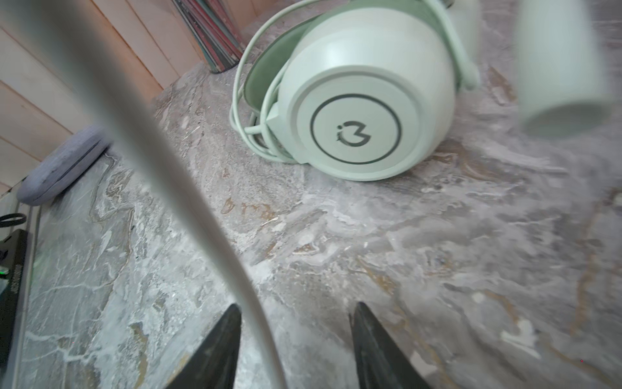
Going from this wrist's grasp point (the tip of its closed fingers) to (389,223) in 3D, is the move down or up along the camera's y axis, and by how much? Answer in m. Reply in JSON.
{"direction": "up", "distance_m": 0.030}

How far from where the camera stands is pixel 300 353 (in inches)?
4.75

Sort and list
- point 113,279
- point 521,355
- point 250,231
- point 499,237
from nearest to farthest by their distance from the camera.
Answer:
point 521,355, point 499,237, point 250,231, point 113,279

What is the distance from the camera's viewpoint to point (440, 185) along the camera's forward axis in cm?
14.6

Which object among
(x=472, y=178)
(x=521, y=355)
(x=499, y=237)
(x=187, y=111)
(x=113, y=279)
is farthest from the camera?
(x=187, y=111)

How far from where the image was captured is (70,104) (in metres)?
0.446

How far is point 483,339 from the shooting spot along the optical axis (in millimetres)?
100

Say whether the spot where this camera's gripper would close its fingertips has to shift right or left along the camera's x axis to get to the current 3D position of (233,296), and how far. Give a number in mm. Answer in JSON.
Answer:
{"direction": "left", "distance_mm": 41}

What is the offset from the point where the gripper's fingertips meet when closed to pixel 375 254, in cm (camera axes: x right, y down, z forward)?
(5.1, -1.3, 4.1)

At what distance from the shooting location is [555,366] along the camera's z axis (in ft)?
0.293

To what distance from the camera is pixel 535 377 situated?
0.293ft

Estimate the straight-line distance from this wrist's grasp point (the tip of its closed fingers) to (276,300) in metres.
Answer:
0.051

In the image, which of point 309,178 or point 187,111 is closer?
point 309,178

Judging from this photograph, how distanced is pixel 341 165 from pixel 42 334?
0.294 metres

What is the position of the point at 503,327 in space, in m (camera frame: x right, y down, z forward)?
(0.096, 0.059, 0.100)

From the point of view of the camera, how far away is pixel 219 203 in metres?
0.208

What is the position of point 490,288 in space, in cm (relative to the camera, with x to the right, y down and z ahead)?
(9.8, 4.6, 10.9)

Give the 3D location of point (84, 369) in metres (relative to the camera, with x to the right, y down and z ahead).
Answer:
(-0.156, 0.124, 0.161)

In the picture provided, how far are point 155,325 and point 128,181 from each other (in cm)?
20.6

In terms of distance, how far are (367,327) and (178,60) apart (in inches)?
25.47

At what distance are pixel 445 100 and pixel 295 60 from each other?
7.7 cm

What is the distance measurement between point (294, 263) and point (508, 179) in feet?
0.469

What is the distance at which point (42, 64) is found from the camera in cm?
40.1

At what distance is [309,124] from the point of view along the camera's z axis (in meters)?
0.131

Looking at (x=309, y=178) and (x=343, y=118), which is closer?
(x=343, y=118)

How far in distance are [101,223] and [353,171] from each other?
11.63 inches

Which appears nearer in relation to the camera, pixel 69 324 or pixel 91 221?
pixel 69 324
